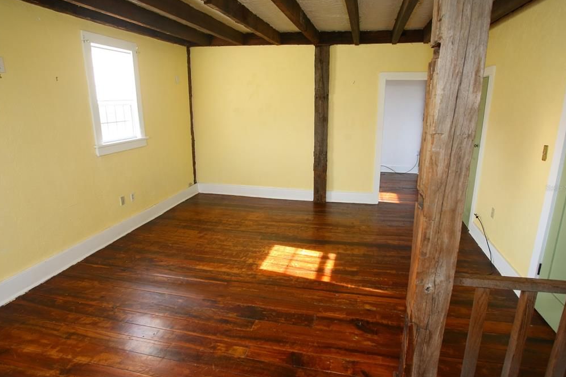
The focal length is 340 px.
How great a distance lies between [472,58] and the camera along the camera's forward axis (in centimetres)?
132

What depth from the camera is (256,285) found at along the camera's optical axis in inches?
125

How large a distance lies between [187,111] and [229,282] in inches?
137

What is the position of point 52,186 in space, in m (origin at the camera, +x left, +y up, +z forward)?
(2.22, 0.02, 3.32)

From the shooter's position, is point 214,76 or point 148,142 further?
point 214,76

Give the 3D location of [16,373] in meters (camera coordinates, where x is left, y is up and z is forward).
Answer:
(1.66, -1.15, 2.16)

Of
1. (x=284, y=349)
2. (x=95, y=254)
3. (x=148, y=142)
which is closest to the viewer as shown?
(x=284, y=349)

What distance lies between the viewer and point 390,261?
3.59 meters

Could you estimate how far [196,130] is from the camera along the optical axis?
5920 millimetres

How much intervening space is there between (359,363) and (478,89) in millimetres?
1800

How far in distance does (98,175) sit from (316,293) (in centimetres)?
273

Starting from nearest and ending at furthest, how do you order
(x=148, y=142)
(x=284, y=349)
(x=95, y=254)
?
(x=284, y=349), (x=95, y=254), (x=148, y=142)

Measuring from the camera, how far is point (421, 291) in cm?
161

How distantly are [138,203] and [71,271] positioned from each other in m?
1.33

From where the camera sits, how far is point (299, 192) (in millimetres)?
5752

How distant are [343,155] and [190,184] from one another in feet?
8.72

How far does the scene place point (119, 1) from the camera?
134 inches

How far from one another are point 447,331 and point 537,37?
250cm

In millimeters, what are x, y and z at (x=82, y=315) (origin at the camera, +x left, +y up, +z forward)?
(1585, -1004, 2739)

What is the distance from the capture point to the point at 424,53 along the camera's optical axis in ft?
16.1

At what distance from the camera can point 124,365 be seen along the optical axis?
224cm

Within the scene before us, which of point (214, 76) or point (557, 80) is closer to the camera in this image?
point (557, 80)

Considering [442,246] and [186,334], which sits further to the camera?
[186,334]
